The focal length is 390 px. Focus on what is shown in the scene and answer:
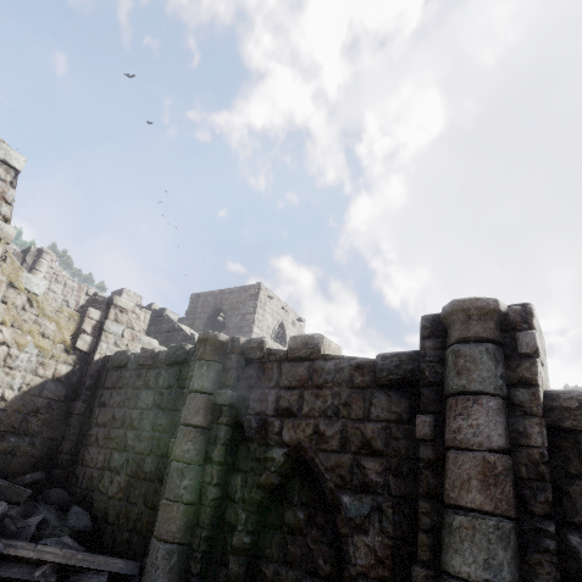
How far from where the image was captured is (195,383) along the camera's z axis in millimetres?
7064

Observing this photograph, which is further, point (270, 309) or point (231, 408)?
point (270, 309)

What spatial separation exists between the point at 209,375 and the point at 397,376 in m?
3.45

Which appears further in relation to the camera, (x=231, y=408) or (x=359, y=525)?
(x=231, y=408)

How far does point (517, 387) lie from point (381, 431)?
1.77 m

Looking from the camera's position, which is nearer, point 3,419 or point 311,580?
point 311,580

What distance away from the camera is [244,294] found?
24576 millimetres

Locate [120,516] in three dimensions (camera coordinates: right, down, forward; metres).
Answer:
(-3.48, 4.63, 7.40)

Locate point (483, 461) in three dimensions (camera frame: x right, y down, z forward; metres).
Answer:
(2.00, 1.80, 4.04)

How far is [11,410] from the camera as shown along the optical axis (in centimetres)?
861

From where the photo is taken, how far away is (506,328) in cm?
482

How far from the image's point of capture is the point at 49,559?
5768 mm

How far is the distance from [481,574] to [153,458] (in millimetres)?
6178

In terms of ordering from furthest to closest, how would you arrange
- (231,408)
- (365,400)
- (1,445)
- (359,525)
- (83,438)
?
1. (83,438)
2. (1,445)
3. (231,408)
4. (365,400)
5. (359,525)

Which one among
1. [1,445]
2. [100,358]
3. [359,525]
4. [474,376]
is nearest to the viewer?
[474,376]

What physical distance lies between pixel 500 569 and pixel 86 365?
33.2ft

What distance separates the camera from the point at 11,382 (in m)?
8.78

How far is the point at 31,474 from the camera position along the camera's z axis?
27.3 ft

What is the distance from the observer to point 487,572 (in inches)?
141

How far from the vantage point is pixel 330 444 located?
5.63m

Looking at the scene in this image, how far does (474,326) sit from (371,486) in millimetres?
2446

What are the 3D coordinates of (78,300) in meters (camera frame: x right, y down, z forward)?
(-11.04, 0.60, 19.70)

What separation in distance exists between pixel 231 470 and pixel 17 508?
177 inches
